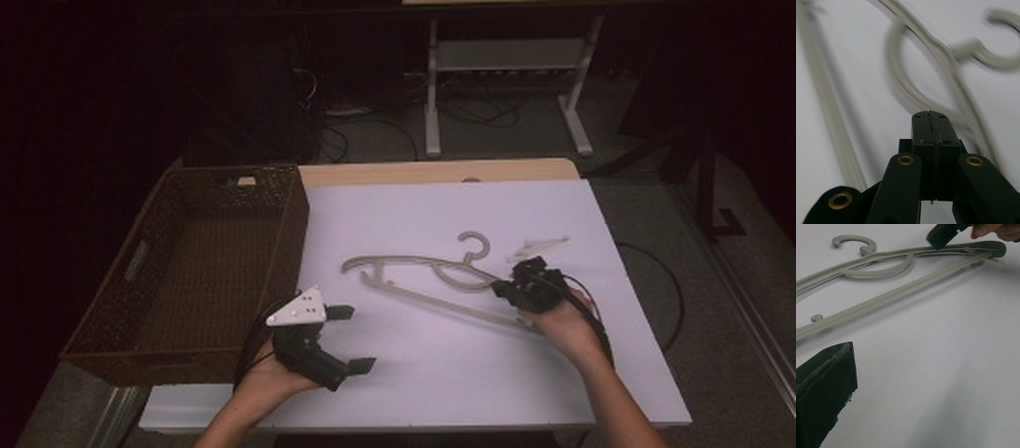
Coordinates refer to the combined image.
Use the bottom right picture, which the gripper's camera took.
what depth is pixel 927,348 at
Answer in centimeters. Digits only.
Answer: 21.2
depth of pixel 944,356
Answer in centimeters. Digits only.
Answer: 20.6
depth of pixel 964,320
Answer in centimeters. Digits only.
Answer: 24.3
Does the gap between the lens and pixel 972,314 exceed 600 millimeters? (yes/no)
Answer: no
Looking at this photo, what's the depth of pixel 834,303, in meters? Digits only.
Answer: 0.248
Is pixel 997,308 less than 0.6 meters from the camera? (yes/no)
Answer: yes
